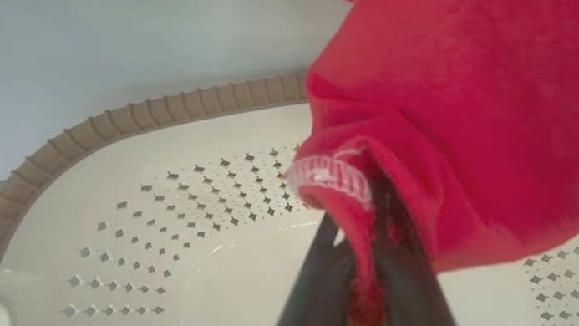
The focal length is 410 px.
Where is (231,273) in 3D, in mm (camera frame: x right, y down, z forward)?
(-36, 71, 282)

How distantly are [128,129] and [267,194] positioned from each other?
0.301ft

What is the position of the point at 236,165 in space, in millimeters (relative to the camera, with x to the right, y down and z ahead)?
(-27, 1, 221)

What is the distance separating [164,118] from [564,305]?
0.710 ft

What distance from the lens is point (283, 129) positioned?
0.644ft

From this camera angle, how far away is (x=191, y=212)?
24.8 cm

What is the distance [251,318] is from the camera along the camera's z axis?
10.84 inches

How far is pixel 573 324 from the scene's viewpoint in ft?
0.62

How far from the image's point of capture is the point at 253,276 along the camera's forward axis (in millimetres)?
282

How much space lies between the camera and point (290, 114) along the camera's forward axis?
0.19m

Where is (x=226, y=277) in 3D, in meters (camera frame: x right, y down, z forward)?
(-0.040, 0.073, 0.282)

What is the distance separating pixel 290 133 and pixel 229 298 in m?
0.13

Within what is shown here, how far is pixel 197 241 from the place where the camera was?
10.65 inches

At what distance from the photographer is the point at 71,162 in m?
0.18

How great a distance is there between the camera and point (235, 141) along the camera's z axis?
203 mm
